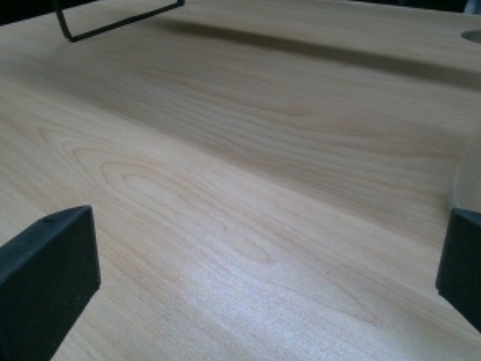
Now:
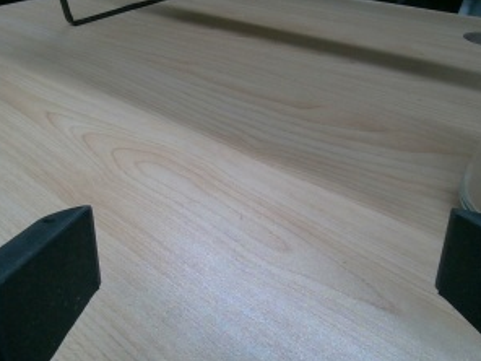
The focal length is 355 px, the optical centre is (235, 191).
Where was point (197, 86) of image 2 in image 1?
[189, 97]
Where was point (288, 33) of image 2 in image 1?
[282, 40]
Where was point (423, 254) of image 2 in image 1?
[409, 262]
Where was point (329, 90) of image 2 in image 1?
[320, 95]
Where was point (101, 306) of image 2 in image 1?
[81, 323]
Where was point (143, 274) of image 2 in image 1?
[124, 289]
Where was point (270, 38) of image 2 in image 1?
[264, 45]
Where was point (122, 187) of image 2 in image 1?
[109, 202]
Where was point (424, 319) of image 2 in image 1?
[408, 331]
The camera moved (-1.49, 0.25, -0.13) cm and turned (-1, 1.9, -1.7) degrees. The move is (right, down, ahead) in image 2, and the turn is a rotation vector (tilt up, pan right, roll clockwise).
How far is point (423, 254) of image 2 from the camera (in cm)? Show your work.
Same point in image 1: (409, 262)
Lens distortion: small
Corrected for the turn = (409, 262) rotated by (1, -1.9, 1.7) degrees = (392, 259)
Disparity in x = 392 - 423 = -31 px
Pixels from centre = 392 - 235 = 157 px
Depth = (focal length × move right - pixels from centre × move ahead) / disparity = (355 × (-1.49) - 157 × (-0.13)) / (-31) = (-528.95 - (-20.41)) / (-31) = -508.54 / (-31) = 16.4 cm
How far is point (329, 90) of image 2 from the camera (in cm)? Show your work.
Same point in image 1: (320, 95)
Lens distortion: small
Corrected for the turn = (320, 95) rotated by (1, -1.9, 1.7) degrees = (311, 91)
Disparity in x = 311 - 329 = -18 px
Pixels from centre = 311 - 235 = 76 px
Depth = (focal length × move right - pixels from centre × move ahead) / disparity = (355 × (-1.49) - 76 × (-0.13)) / (-18) = (-528.95 - (-9.88)) / (-18) = -519.07 / (-18) = 28.8 cm
